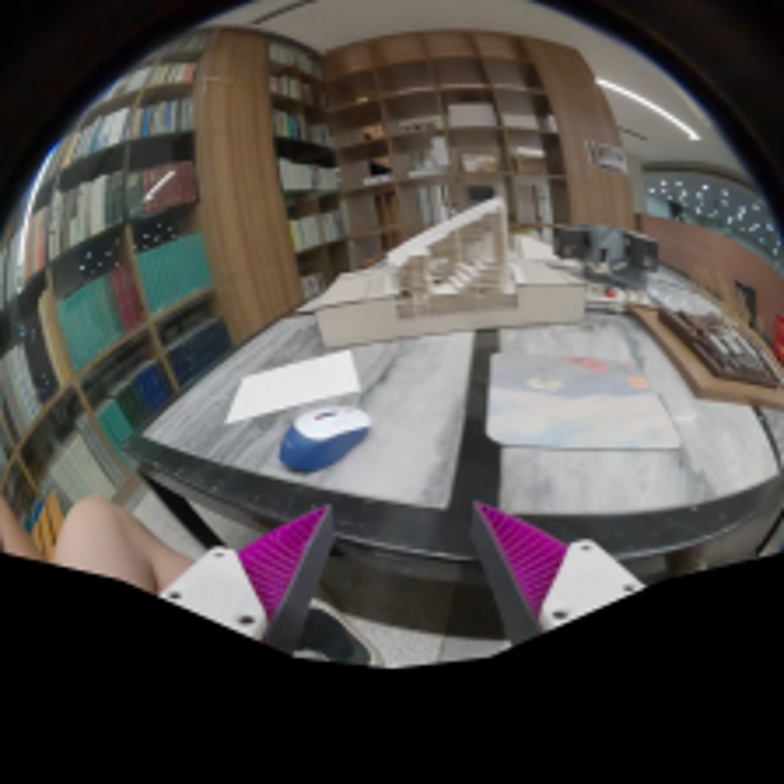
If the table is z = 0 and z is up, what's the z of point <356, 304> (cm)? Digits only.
8.1
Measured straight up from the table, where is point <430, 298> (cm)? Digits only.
7.4
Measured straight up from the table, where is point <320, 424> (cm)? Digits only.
3.4
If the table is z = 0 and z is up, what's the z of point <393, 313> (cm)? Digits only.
5.4
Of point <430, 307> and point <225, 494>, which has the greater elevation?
point <430, 307>
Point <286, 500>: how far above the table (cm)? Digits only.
0.0
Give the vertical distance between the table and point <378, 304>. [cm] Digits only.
7.5
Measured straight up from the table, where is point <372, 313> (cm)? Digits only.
5.9
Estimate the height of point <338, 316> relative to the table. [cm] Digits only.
6.4
